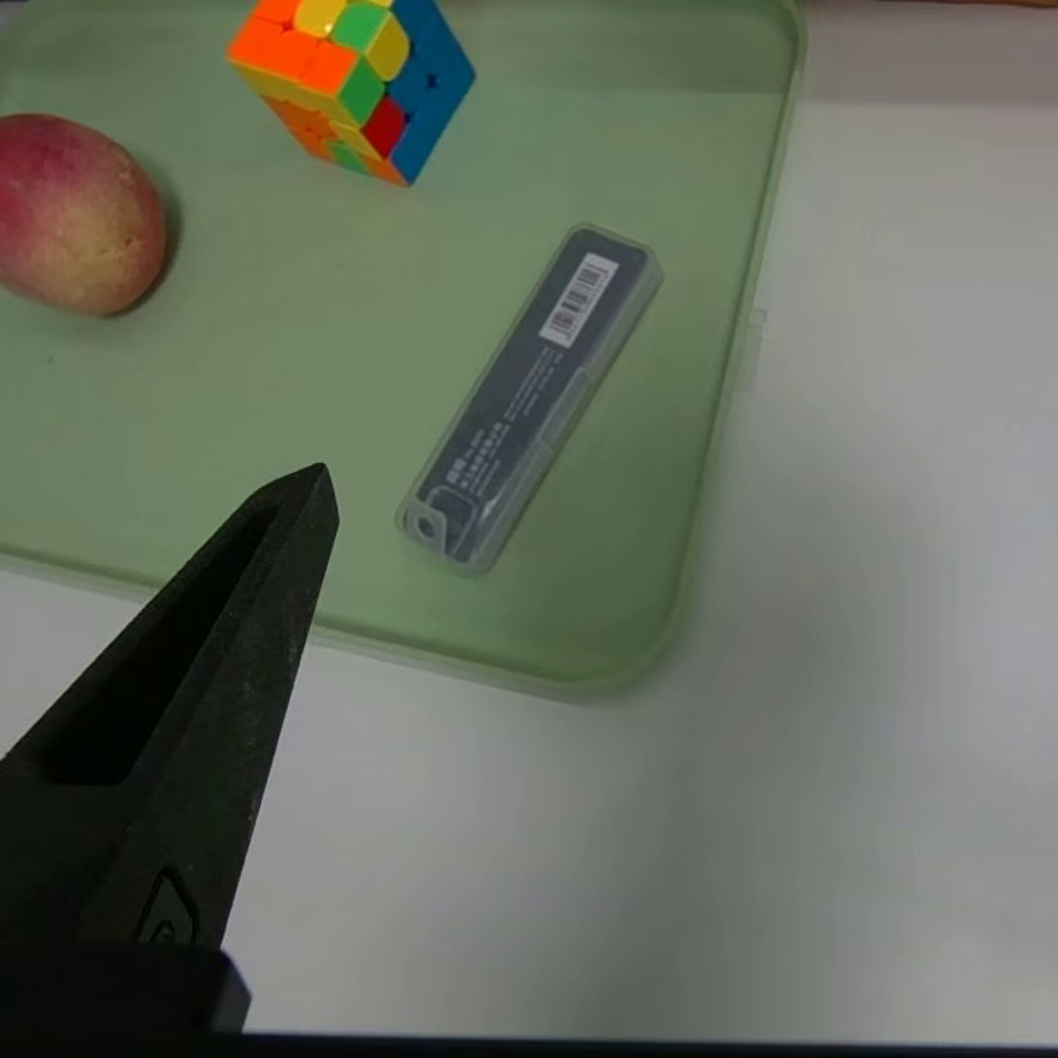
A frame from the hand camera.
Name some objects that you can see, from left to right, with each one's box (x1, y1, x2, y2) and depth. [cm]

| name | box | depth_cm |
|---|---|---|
| rubik's cube | [228, 0, 475, 187] | 33.4 |
| gray rectangular box | [398, 225, 661, 573] | 31.6 |

